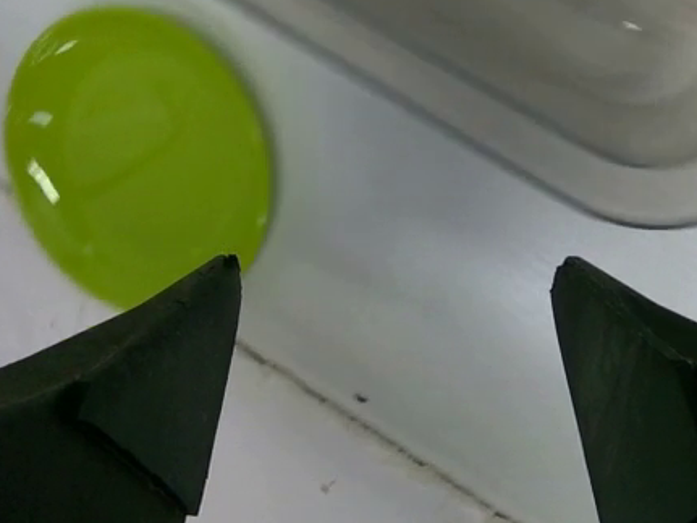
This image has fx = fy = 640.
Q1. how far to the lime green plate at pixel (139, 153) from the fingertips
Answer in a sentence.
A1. The distance from the fingertips to the lime green plate at pixel (139, 153) is 20.8 cm.

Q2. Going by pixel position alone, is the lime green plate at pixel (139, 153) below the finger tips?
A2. No.

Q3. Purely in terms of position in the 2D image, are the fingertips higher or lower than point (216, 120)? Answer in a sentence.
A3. The fingertips are lower in the 2D image.

